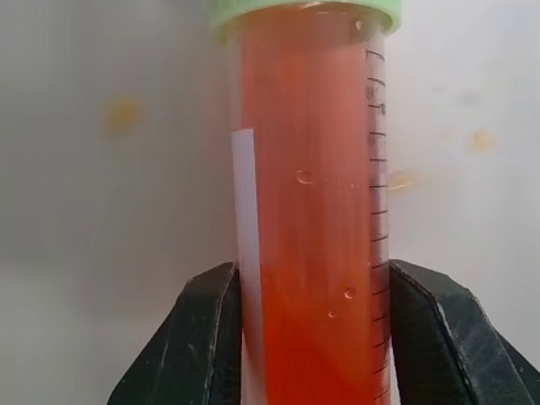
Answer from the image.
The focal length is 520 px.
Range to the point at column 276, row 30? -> Approximately 3.4 inches
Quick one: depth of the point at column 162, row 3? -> Approximately 4.3 inches
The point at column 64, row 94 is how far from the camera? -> Approximately 4.4 inches
